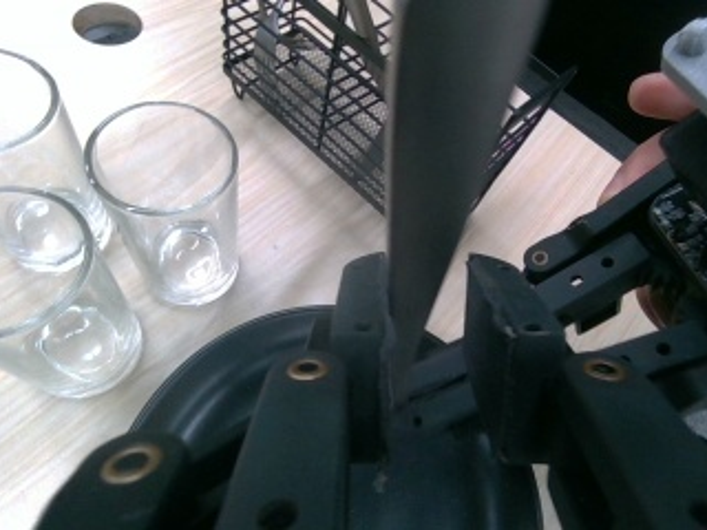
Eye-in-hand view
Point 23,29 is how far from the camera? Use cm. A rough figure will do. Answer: Maybe 37 cm.
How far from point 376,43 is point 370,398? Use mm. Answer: About 216 mm.
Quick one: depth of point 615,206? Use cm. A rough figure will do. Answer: Estimated at 14 cm.
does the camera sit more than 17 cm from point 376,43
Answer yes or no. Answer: yes
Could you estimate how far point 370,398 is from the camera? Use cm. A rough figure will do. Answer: 8 cm.
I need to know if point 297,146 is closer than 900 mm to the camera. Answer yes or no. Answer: yes
